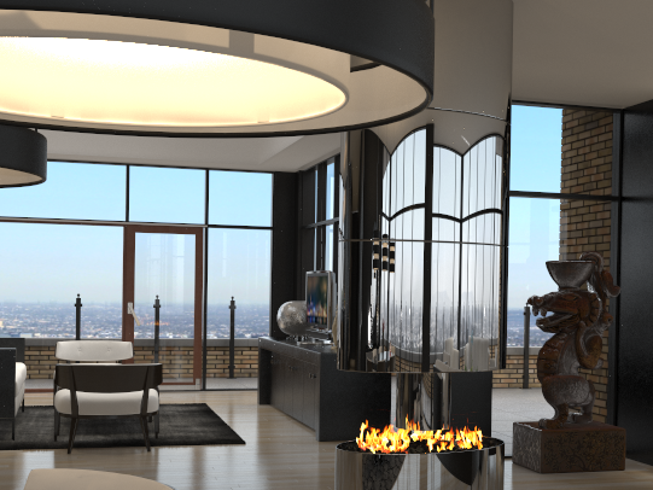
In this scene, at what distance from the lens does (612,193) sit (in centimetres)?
831

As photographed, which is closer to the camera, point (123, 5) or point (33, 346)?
point (123, 5)

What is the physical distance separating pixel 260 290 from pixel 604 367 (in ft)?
19.8

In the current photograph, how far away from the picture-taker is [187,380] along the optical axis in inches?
517

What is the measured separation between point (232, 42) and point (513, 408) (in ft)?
24.8

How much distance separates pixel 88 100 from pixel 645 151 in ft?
24.4

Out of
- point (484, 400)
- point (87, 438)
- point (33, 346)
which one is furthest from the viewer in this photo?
point (33, 346)

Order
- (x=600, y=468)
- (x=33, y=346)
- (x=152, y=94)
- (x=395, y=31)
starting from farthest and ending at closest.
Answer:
(x=33, y=346), (x=600, y=468), (x=152, y=94), (x=395, y=31)

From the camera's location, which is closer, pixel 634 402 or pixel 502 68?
pixel 502 68

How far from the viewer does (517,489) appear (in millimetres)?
6688

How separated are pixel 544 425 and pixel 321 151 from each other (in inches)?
195

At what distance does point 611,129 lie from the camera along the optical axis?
833cm

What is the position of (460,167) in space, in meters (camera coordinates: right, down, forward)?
(0.61, -0.35, 4.84)

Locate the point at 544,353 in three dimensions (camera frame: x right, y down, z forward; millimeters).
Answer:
(1575, 778, 7557)

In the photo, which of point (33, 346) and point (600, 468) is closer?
point (600, 468)

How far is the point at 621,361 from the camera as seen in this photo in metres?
8.15

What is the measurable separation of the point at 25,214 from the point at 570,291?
7486 millimetres

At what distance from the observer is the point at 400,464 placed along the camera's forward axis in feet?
15.4

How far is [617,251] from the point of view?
8.24 meters

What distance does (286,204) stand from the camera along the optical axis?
1348 cm

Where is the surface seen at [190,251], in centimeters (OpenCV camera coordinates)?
(-164, 9, 1321)

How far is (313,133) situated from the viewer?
1.14m

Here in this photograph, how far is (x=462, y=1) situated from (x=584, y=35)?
1455mm
